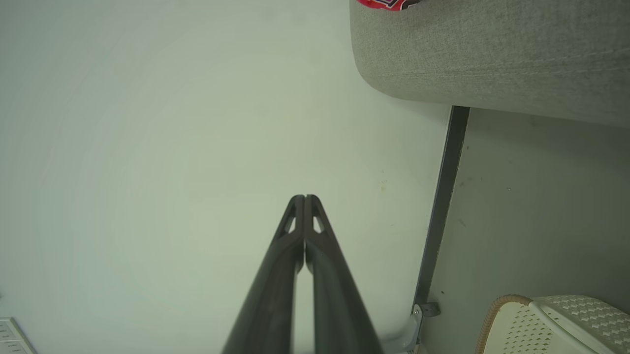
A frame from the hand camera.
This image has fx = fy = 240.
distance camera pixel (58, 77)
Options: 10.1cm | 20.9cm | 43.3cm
43.3cm
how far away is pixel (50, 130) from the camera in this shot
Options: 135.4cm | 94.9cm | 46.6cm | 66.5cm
46.6cm
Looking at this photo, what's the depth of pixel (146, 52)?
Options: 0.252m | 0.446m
0.446m
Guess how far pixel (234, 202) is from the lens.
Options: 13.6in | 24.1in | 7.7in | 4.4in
24.1in
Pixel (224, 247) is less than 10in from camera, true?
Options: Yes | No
No
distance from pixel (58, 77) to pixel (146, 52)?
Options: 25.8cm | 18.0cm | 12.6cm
18.0cm
